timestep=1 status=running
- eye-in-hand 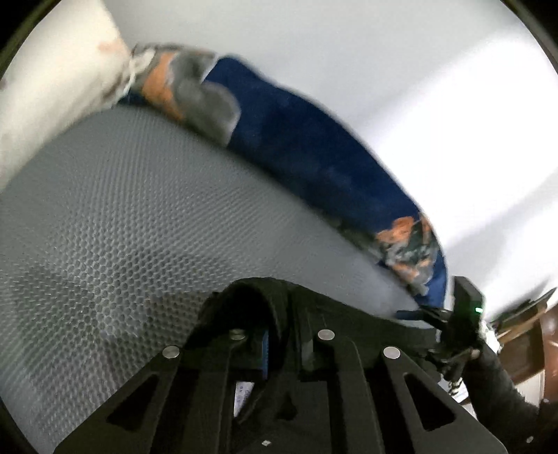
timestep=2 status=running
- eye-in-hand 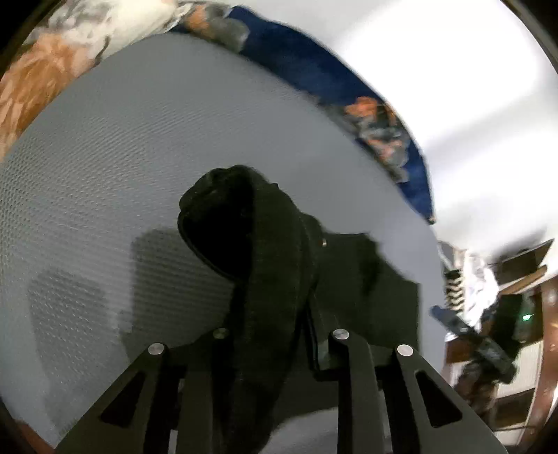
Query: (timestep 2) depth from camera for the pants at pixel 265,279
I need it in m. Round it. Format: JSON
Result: {"value_m": 0.08}
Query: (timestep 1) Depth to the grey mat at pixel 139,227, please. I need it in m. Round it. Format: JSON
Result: {"value_m": 0.14}
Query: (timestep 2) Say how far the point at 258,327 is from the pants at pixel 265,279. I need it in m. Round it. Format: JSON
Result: {"value_m": 0.02}
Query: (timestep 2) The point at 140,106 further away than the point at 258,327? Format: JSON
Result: {"value": true}
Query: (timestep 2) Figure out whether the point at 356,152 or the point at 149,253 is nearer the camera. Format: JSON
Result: {"value": "point at 149,253"}
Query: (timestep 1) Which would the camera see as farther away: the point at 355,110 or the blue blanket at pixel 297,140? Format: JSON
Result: {"value": "point at 355,110"}
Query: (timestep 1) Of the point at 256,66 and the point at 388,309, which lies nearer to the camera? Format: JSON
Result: {"value": "point at 256,66"}
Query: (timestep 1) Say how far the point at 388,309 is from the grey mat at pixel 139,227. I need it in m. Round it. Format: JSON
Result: {"value_m": 0.39}
